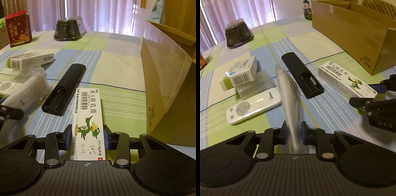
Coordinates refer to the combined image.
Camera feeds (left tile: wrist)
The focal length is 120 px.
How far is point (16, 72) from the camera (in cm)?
22.9
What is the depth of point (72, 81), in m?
0.234
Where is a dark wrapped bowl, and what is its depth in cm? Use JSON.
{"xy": [68, 30], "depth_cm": 42.8}
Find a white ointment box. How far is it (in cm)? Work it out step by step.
Location: (88, 116)
Endpoints: (72, 124), (103, 124)
Apparent size = 103 - 72 = 31 px
True size ≈ 3.5 cm
Depth = focal length · true size / apparent size = 120 · 3.5 / 31 = 13.5 cm
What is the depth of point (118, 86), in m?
0.242
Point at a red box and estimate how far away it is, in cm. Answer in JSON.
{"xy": [18, 30], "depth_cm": 39.8}
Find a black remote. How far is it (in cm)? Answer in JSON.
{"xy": [65, 90], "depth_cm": 21.4}
